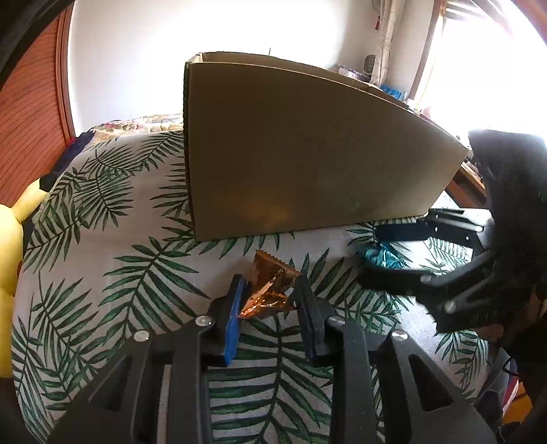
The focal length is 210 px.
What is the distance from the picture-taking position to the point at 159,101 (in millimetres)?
1413

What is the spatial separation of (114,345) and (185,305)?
0.06 meters

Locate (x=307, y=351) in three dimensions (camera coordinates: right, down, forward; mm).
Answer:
(14, 51, 74)

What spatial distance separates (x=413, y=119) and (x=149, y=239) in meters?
0.21

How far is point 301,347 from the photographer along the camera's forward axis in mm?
114

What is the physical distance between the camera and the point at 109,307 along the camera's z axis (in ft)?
0.33

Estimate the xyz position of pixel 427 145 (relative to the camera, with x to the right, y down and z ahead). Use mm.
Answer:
(132, -69, 132)

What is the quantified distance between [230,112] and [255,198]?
6.0 centimetres

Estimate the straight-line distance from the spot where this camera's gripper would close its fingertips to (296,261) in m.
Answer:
0.04

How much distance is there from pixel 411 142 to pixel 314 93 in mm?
96

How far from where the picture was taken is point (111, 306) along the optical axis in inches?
4.00

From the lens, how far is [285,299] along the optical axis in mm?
106

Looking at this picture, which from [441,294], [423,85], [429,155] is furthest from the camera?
[423,85]

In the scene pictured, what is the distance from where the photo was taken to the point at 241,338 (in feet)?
0.36

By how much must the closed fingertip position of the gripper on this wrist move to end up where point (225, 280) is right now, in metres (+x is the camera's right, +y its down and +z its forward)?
(-0.031, 0.001, 0.005)

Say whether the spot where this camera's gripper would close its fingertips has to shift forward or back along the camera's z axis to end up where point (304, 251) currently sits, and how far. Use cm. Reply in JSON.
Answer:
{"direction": "forward", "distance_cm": 3.5}

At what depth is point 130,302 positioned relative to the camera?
10.8cm

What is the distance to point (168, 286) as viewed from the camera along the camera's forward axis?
0.404 ft

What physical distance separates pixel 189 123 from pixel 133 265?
10.6 cm

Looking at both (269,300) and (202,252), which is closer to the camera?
(269,300)

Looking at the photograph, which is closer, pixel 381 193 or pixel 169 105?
pixel 381 193

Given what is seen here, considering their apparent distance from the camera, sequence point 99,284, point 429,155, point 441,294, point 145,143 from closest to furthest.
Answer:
point 441,294
point 99,284
point 429,155
point 145,143

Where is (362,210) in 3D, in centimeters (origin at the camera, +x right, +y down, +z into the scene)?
(8.4, -1.5, 18.2)

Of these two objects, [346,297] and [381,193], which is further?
[381,193]

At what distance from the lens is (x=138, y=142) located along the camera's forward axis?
0.24m

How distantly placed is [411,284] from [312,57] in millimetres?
2201

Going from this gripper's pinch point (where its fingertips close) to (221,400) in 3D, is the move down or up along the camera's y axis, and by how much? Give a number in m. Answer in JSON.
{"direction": "down", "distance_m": 0.060}
